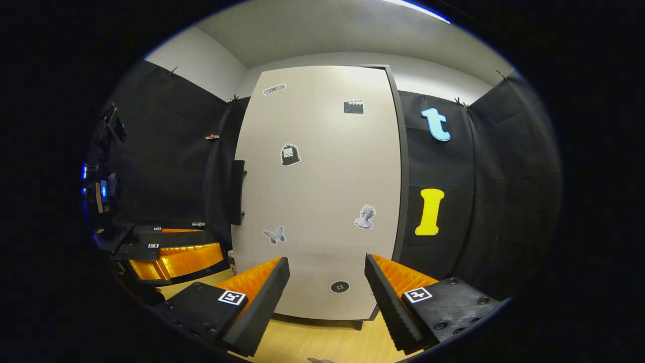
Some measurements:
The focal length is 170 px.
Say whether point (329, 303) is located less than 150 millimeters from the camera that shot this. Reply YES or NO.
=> NO
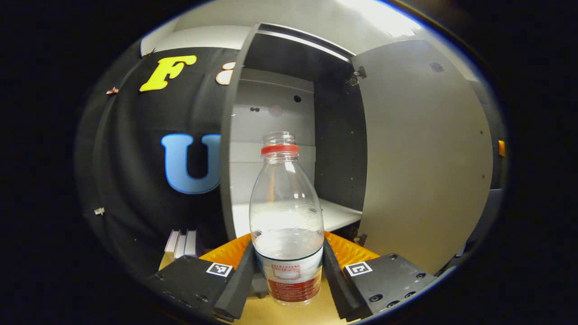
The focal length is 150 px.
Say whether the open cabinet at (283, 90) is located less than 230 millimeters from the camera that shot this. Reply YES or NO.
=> NO
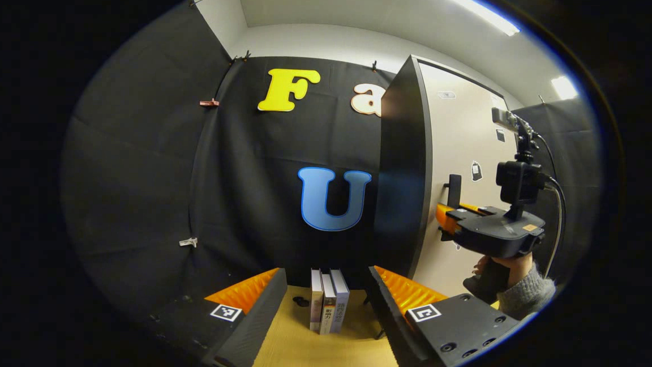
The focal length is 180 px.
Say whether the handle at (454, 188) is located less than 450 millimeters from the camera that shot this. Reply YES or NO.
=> YES
